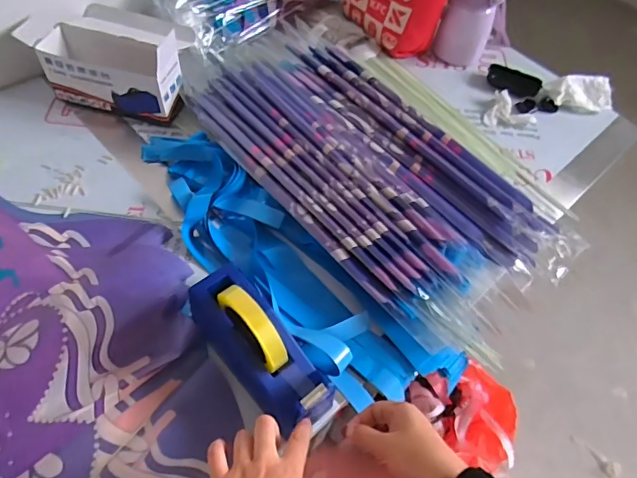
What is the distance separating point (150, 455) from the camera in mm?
540

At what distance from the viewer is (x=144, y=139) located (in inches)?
32.79

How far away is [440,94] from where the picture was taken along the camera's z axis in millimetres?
984

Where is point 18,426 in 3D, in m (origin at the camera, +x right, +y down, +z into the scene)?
(-0.332, 0.207, 0.528)

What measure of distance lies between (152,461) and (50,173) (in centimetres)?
49.3

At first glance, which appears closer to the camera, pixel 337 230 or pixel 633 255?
pixel 337 230

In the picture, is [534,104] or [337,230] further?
[534,104]

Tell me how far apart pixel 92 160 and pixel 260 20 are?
0.457 meters

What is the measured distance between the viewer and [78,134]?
32.69 inches

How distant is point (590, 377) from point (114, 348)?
1075mm

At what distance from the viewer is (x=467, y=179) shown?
771 millimetres

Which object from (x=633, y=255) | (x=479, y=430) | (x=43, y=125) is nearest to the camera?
(x=43, y=125)

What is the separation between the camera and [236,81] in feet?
2.792

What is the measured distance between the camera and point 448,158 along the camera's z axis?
2.603 ft

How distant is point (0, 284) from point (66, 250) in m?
0.092

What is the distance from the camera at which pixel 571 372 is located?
113.5 cm

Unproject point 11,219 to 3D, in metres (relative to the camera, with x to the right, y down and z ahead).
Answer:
(-0.458, -0.030, 0.711)

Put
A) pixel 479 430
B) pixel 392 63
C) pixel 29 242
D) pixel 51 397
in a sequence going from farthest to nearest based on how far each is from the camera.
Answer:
pixel 392 63 > pixel 479 430 > pixel 29 242 > pixel 51 397

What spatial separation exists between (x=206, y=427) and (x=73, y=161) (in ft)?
1.649

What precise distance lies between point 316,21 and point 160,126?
1.480ft

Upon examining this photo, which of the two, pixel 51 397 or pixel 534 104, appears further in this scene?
pixel 534 104

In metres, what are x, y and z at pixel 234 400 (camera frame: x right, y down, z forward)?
(-0.103, 0.198, 0.586)

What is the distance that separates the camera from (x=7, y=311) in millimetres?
626
